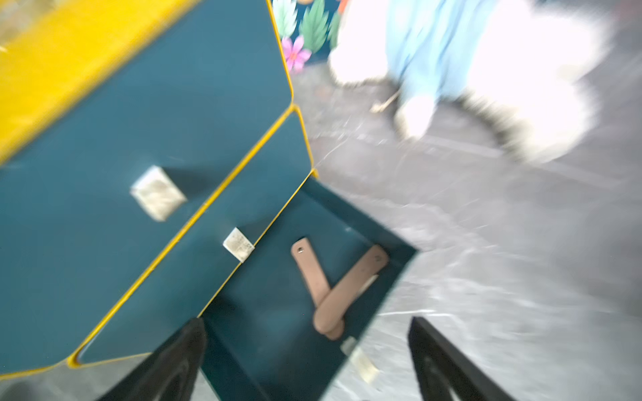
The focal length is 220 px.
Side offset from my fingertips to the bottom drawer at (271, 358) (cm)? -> left 4.0 cm
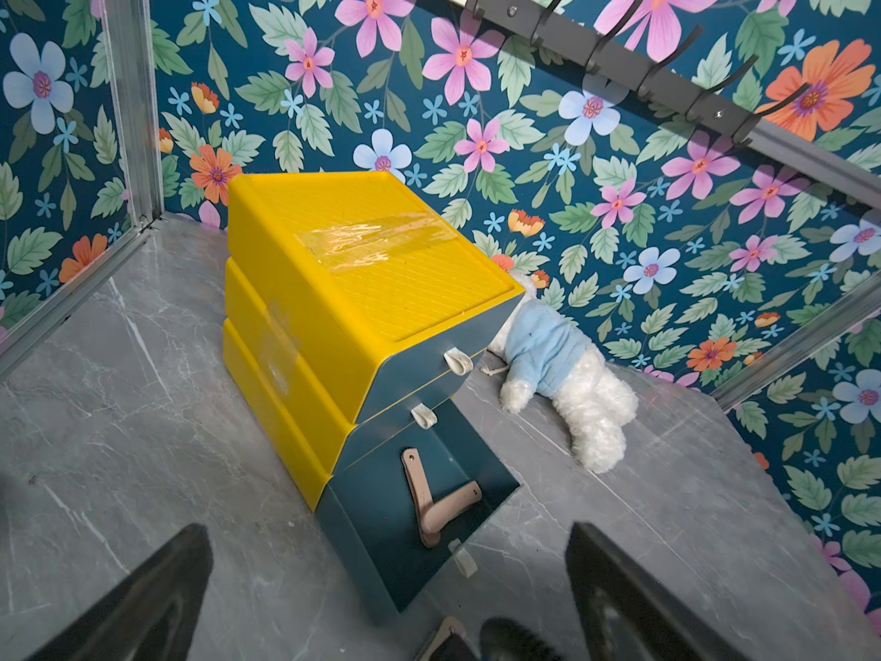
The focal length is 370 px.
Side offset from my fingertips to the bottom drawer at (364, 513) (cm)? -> left 3.2 cm
